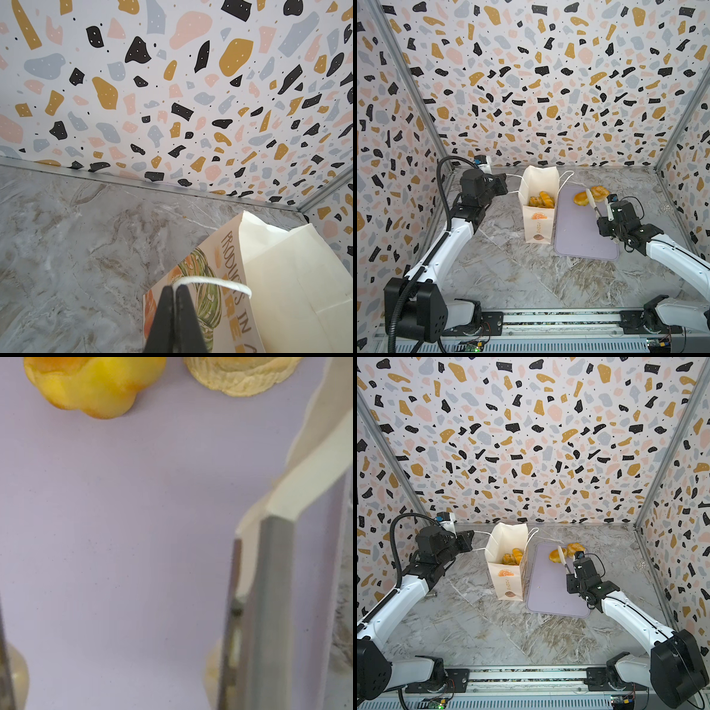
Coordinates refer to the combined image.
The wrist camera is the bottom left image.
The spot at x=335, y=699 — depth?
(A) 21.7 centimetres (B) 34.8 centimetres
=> A
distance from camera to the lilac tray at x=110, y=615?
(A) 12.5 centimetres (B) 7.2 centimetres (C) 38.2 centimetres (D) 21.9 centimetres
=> D
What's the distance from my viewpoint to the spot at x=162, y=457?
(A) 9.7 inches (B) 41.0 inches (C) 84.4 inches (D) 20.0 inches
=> A
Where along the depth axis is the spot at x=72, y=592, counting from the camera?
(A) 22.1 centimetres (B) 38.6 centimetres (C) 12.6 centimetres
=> A
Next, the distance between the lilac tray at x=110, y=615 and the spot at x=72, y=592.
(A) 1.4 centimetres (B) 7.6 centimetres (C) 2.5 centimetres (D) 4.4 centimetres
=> C
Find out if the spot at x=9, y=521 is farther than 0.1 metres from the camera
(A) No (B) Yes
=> B
